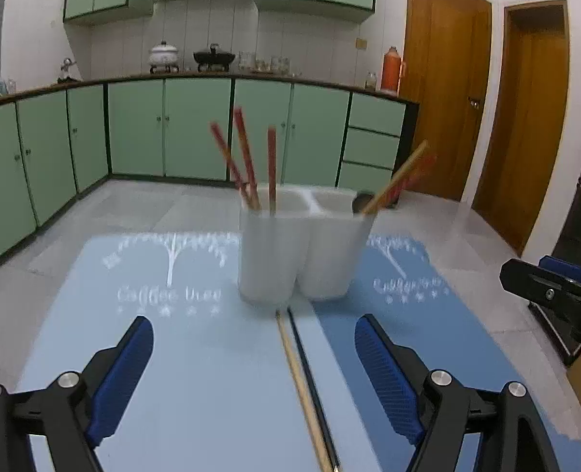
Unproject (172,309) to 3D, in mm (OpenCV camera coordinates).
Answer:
(-133, 84, 311)

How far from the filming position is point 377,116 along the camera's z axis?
1.720m

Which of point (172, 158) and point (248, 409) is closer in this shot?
point (248, 409)

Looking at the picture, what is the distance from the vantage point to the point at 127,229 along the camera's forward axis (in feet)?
4.479

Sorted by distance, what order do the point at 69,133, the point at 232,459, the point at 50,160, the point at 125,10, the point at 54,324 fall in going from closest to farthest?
the point at 232,459 < the point at 54,324 < the point at 50,160 < the point at 69,133 < the point at 125,10

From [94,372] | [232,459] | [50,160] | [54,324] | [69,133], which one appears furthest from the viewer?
[69,133]

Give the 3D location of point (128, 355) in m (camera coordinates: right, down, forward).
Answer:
(-0.052, 0.040, 0.081)

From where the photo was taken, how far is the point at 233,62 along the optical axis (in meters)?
1.852

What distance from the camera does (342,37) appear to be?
1904mm

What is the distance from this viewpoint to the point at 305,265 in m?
0.348

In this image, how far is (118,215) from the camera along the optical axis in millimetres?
1474

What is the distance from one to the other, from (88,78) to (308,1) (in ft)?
6.486

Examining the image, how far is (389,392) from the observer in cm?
8.2

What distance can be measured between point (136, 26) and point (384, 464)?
2.854m

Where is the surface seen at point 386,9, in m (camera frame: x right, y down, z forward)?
(0.834, -1.773, 1.758)

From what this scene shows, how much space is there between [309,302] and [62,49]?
103.08 inches

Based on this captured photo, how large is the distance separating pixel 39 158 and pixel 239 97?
1228 mm

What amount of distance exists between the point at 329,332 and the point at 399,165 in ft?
5.889

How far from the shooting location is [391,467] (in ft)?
0.603

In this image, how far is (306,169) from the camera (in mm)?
1912

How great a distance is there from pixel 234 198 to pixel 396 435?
5.769 feet

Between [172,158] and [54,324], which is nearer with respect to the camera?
[54,324]

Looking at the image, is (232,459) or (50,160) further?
(50,160)
